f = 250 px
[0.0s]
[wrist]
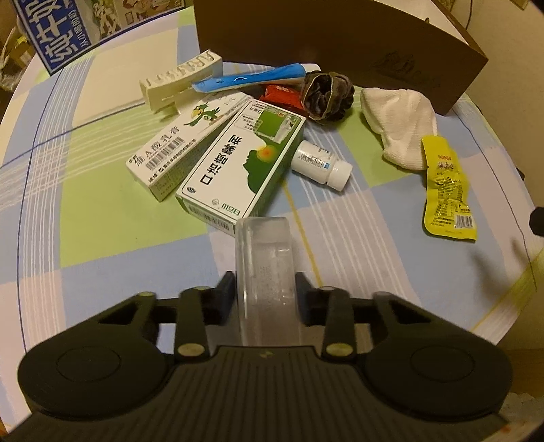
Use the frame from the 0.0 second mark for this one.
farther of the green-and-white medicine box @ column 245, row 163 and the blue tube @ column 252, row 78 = The blue tube.
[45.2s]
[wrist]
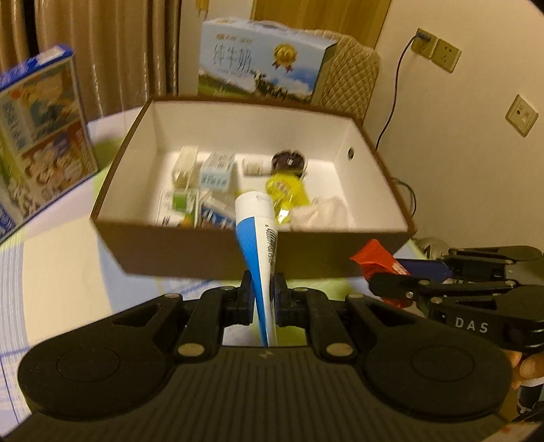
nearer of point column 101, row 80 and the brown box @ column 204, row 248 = The brown box @ column 204, row 248.
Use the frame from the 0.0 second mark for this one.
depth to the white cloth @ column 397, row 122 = 20.8 cm.
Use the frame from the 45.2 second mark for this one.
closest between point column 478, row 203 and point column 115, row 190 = Point column 115, row 190.
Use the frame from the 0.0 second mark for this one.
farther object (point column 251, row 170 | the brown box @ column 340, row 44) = The brown box @ column 340, row 44.
